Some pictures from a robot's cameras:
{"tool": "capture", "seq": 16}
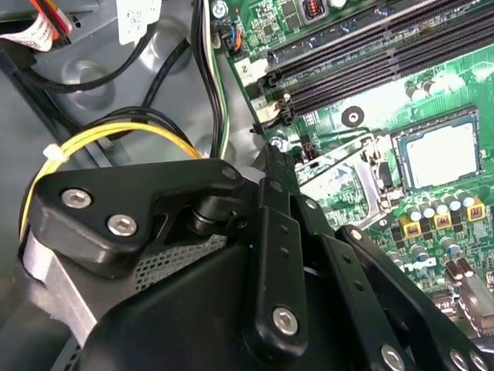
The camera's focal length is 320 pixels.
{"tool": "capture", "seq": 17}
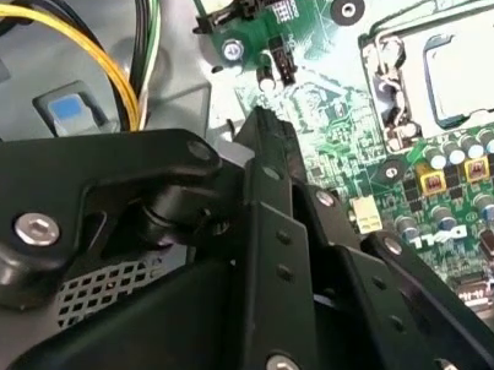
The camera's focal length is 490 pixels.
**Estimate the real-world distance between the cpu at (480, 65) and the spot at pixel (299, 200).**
About 100 mm.

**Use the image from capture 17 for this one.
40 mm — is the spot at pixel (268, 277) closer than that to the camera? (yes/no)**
No.

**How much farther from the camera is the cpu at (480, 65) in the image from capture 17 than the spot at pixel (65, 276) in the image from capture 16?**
111 mm.

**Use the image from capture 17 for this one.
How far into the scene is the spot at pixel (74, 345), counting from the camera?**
About 64 mm.

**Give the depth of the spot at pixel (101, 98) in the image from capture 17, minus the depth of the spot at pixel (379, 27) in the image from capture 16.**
63 mm.

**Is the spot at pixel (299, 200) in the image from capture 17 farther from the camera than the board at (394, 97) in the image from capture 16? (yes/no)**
No.

